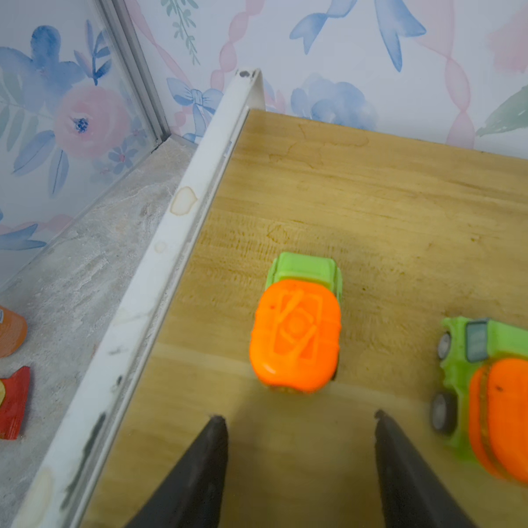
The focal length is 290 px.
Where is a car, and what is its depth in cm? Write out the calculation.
Position in the image: (295, 334)
Opposite edges: (255, 316), (340, 328)
Apparent size = √((340 - 255)² + (328 - 316)²) = 86 px
True size ≈ 2.5 cm
Depth = focal length × true size / apparent size = 290 × 2.5 / 86 = 8.4 cm
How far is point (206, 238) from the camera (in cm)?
13.6
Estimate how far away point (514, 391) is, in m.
0.08
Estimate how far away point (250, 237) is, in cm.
13.8
